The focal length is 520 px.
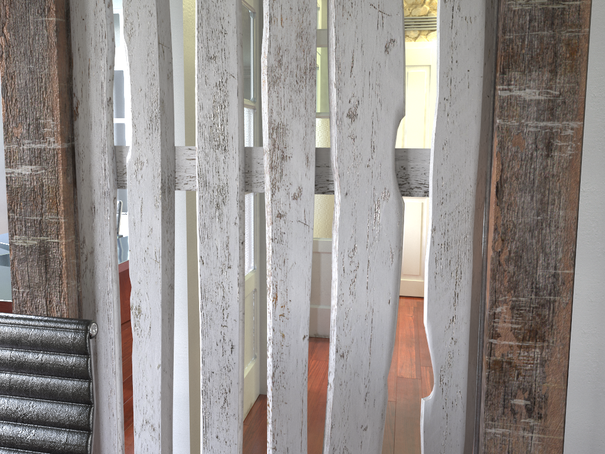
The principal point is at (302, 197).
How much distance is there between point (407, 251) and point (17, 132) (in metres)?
3.82

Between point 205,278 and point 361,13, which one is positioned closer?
point 361,13

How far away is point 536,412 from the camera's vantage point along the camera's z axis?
123 centimetres

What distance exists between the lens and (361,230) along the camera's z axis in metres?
1.31

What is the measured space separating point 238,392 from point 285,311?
0.88ft

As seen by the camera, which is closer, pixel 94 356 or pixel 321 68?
pixel 94 356

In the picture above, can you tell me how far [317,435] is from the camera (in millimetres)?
2525

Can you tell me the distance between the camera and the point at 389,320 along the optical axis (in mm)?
1317

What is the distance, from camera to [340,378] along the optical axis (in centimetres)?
136

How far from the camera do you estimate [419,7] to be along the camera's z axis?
4.54 m

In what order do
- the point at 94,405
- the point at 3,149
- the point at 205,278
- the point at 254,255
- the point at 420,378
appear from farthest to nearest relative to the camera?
the point at 3,149, the point at 420,378, the point at 254,255, the point at 205,278, the point at 94,405

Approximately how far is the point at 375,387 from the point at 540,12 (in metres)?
0.97

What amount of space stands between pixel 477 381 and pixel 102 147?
1.15 meters

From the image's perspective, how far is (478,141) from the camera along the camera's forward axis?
48.5 inches

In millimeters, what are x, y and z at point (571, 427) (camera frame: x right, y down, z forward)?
(623, 532, 1214)

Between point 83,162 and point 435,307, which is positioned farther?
point 83,162

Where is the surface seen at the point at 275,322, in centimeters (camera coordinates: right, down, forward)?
(-7, 33, 138)

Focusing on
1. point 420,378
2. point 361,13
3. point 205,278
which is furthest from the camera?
point 420,378

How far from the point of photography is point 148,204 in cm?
141

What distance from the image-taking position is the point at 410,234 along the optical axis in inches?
187

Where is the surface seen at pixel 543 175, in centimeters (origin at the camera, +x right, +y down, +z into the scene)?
(54, -5, 117)

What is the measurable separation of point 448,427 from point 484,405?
0.12 metres

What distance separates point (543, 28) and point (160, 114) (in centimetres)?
94
